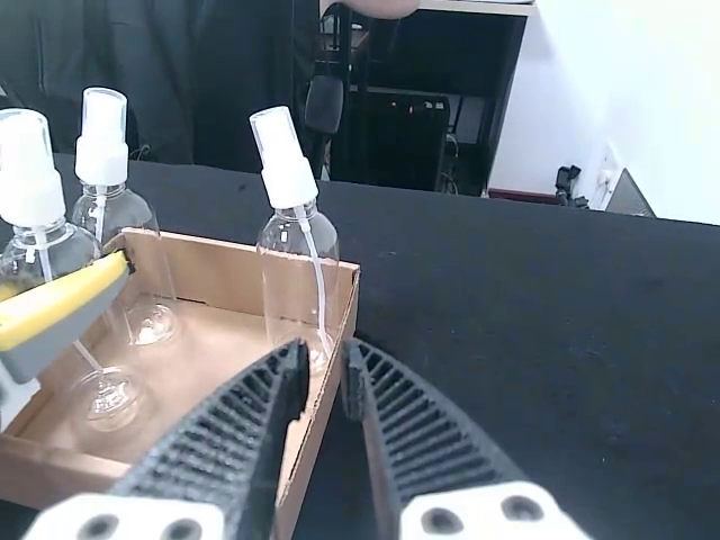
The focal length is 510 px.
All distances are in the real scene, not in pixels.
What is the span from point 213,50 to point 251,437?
66.4cm

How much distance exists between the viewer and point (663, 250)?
1.408ft

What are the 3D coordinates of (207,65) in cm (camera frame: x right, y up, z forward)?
(-18.9, 25.9, 66.6)

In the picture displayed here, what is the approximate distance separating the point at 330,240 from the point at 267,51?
0.543m

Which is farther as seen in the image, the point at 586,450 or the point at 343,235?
the point at 343,235

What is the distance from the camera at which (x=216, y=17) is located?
64.3 centimetres

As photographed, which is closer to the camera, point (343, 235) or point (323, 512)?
point (323, 512)

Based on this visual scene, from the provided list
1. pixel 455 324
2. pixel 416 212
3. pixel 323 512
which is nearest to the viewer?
pixel 323 512

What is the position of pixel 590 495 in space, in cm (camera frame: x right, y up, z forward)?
(12.2, -11.9, 26.4)

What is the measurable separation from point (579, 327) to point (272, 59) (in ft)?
1.838

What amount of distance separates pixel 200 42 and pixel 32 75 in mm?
225

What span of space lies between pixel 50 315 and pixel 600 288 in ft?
1.183

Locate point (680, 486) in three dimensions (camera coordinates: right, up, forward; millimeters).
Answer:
(167, -113, 261)

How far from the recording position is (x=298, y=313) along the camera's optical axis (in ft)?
0.916

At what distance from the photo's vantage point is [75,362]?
0.289m

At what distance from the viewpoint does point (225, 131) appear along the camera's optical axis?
72.9 centimetres

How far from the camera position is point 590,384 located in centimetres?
31.8

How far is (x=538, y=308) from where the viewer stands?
1.222ft

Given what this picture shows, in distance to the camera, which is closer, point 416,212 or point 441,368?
point 441,368

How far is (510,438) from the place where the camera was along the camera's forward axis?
0.945 feet

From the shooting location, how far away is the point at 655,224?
0.459 meters

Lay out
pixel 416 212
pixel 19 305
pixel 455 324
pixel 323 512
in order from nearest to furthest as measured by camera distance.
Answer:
pixel 19 305, pixel 323 512, pixel 455 324, pixel 416 212

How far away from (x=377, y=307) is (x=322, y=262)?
0.124 meters
